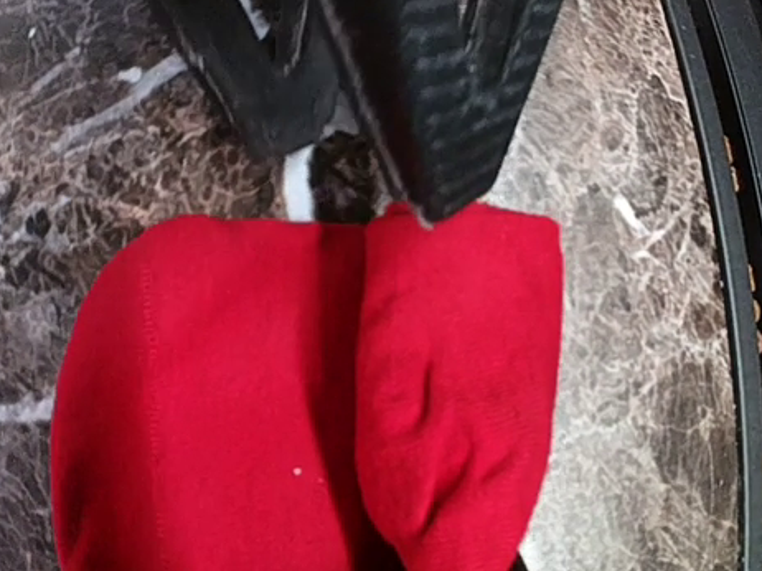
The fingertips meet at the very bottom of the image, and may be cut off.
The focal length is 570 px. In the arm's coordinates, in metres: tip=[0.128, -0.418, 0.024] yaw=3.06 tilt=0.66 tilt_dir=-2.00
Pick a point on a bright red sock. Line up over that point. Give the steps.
Bright red sock: pixel (230, 429)
Going straight down, the gripper lands at: (441, 541)
Error right in the picture ≈ -0.039 m
Error up in the picture ≈ 0.025 m
Picture right, in the arm's axes = (cos(yaw), sin(yaw)) = (cos(3.06), sin(3.06)) = (-0.997, 0.082)
Picture up, in the arm's axes = (-sin(yaw), cos(yaw)) = (-0.082, -0.997)
Move = error right * picture right + error up * picture up = -0.039 * (-0.997, 0.082) + 0.025 * (-0.082, -0.997) = (0.037, -0.028) m
New position = tip + move = (0.128, -0.418) + (0.037, -0.028) = (0.165, -0.446) m
Length of the move = sqrt(0.037^2 + (-0.028)^2) = 0.046 m
Lined up to begin with (within 0.02 m)? 0.046 >= 0.02, so no
